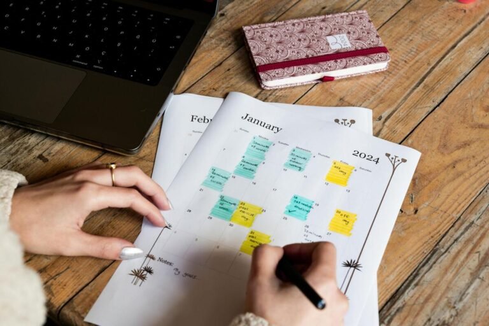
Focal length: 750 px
the black pen vs the white paper sheet at x=198, y=120, which is further away
=> The white paper sheet is the farther one.
What is the Euclidean distance between the white paper sheet at x=198, y=120 and the patterned notebook at x=315, y=49, in m?
=> It's about 0.152 m.
How far back from the lens is the patterned notebook, in m?
=> It's about 0.814 m away.
